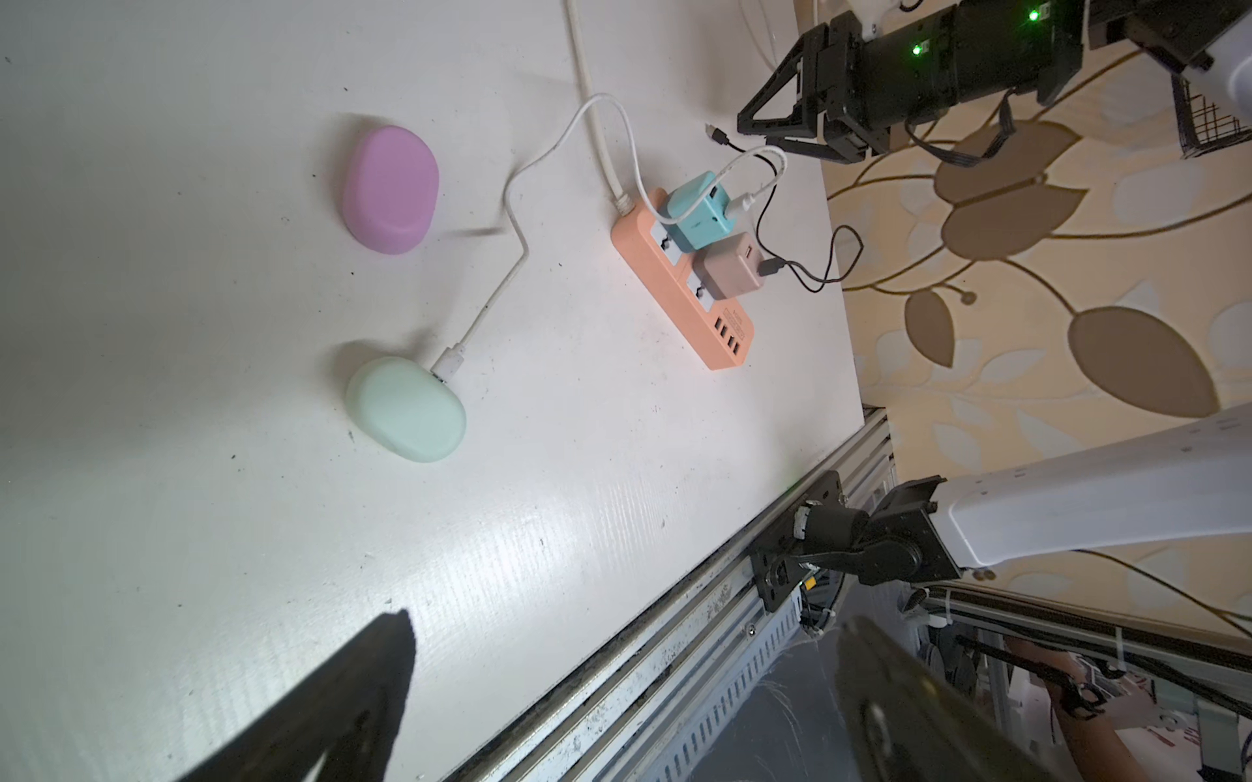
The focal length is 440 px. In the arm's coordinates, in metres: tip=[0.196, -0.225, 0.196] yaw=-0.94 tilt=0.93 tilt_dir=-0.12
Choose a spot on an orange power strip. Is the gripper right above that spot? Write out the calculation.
Orange power strip: at (715, 324)
Spot straight below the gripper: (387, 535)
Gap right in the image ≈ 0.240 m
Gap up in the image ≈ 0.148 m
Image right, in the arm's axes = (cos(yaw), sin(yaw)) = (cos(-0.94), sin(-0.94)) = (0.590, -0.808)
Image up, in the arm's axes = (-sin(yaw), cos(yaw)) = (0.808, 0.590)
Move = gap right × image right + gap up × image up = 0.240 × (0.590, -0.808) + 0.148 × (0.808, 0.590) = (0.261, -0.107) m
Goal = tip + move = (0.196, -0.225) + (0.261, -0.107) = (0.457, -0.332) m
Length of the move = √(0.261² + (-0.107)²) = 0.282 m
Lined up (within 0.02 m)? 0.282 ≥ 0.02, so no
